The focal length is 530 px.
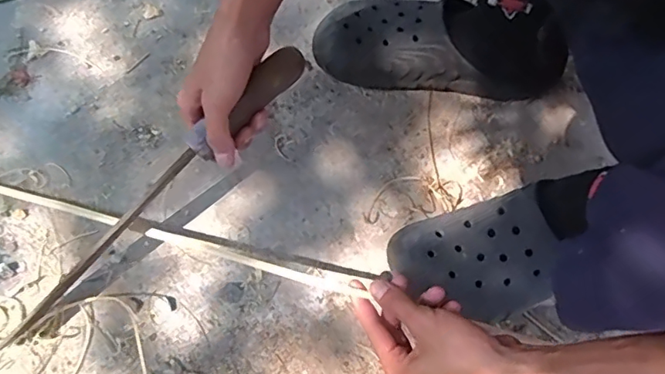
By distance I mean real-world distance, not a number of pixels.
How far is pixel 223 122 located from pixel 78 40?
1.015ft

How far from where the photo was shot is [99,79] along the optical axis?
623mm

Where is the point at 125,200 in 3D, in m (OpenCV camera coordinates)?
(-0.225, 0.014, 0.560)

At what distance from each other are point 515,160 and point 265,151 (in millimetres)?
295

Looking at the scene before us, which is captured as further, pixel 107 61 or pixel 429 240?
pixel 107 61

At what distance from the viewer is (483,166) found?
630 millimetres

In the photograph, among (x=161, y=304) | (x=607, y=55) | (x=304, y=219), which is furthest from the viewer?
(x=304, y=219)

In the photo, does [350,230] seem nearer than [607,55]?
No

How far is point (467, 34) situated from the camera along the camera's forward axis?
0.591 meters

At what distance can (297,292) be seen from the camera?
1.802 ft

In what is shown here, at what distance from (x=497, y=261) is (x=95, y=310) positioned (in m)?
0.408

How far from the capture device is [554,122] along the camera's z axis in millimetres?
666

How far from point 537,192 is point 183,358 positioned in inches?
15.32

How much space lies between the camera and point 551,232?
1.585 feet

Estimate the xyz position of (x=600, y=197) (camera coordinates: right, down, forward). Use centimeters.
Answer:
(22.8, 1.0, 46.3)

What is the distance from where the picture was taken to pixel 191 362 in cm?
51.3

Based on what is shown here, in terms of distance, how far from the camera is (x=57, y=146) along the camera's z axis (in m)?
0.591

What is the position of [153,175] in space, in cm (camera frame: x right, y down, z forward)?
(-20.1, -1.3, 58.0)

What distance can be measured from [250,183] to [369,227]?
142 mm

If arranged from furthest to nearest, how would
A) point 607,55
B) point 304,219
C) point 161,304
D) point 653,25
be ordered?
point 304,219, point 161,304, point 607,55, point 653,25

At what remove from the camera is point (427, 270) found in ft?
1.718

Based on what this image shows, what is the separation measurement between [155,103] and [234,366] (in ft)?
1.047

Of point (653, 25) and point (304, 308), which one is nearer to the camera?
point (653, 25)
